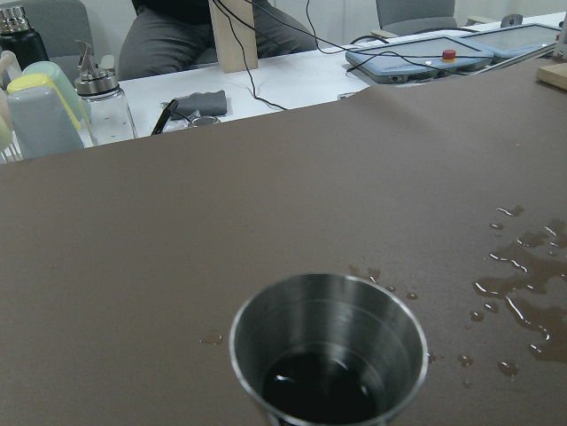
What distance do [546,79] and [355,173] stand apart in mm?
362

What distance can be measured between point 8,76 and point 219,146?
0.40m

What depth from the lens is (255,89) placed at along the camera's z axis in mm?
958

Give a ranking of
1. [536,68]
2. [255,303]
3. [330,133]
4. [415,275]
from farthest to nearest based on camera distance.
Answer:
[536,68]
[330,133]
[415,275]
[255,303]

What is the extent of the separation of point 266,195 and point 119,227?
13.0 centimetres

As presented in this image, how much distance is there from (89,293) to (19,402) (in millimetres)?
82

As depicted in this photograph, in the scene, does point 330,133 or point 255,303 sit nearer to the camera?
point 255,303

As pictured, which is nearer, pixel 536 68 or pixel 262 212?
pixel 262 212

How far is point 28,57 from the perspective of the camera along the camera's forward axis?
0.73 metres

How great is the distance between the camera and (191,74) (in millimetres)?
1097

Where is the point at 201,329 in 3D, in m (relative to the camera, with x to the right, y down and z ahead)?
(-0.051, 0.071, 0.256)

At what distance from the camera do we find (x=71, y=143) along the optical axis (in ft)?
1.75

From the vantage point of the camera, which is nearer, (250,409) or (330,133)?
(250,409)

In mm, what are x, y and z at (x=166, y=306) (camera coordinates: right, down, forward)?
(-78, 61, 274)

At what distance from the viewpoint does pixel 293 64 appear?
3.642ft

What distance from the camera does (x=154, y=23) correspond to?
1.25 metres

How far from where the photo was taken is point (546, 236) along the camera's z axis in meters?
0.31

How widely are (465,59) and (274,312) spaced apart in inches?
36.38

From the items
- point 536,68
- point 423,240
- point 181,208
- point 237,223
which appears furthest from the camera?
point 536,68

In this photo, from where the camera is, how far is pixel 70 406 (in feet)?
0.72

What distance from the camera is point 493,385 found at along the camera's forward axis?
8.38 inches

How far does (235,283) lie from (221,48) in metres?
0.91

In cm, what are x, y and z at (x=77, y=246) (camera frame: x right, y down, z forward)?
(-16.8, 2.5, 33.4)
